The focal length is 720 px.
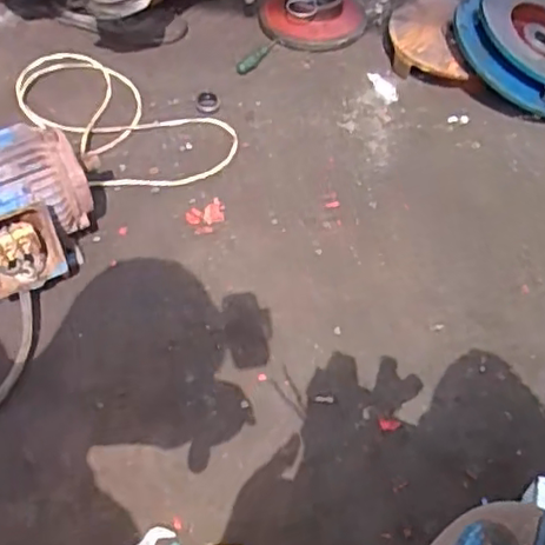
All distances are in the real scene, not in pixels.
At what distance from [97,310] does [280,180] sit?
34.8 centimetres

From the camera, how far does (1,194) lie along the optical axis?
0.906 m

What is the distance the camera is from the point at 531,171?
1196 mm

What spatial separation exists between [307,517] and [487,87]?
0.830m

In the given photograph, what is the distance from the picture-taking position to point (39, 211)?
0.910 m

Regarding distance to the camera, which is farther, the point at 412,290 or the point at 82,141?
the point at 82,141

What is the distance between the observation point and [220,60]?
4.232 feet

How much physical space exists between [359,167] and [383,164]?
42 mm

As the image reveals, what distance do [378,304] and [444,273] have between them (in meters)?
0.111

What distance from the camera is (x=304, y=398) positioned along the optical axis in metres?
0.906

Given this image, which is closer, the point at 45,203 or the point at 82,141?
the point at 45,203

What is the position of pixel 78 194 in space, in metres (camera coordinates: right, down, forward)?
(-0.260, -0.105, 0.961)

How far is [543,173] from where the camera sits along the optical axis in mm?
1190

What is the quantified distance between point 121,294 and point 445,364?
443mm

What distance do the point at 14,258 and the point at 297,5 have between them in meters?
0.745

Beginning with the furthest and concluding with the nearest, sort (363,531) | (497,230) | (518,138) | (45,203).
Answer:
(518,138) > (497,230) > (45,203) > (363,531)

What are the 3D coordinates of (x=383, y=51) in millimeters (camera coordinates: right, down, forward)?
(210, -420, 1337)

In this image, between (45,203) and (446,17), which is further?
(446,17)

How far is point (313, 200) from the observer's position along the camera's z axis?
109.7 centimetres

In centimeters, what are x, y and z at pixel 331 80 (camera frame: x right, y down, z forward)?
(10.9, -35.4, 130.4)

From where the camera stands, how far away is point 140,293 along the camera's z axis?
0.995 meters

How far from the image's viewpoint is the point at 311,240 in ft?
3.470

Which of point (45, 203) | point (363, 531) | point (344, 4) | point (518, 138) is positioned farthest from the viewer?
point (344, 4)
